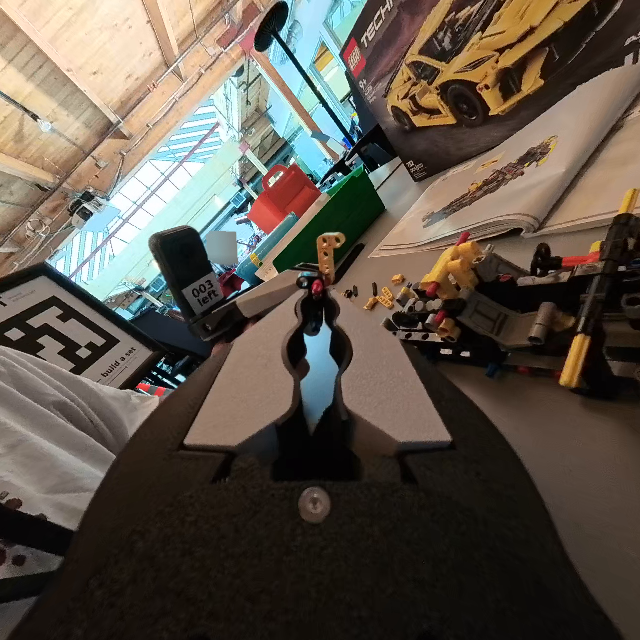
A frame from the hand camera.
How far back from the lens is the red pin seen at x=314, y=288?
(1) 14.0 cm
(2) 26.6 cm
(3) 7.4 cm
(1) 14.0 cm
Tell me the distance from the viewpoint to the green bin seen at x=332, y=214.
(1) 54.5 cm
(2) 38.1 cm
(1) 54.5 cm
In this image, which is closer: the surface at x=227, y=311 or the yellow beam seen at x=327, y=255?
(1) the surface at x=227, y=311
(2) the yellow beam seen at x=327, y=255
(2) the yellow beam seen at x=327, y=255
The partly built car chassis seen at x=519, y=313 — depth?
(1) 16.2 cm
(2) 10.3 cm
(1) 16.2 cm
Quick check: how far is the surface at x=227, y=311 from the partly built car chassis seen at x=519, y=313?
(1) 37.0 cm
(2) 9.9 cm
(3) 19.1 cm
(3) 19.1 cm
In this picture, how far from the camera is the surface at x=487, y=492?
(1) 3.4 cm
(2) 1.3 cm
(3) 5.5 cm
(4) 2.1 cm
(3) 5.5 cm
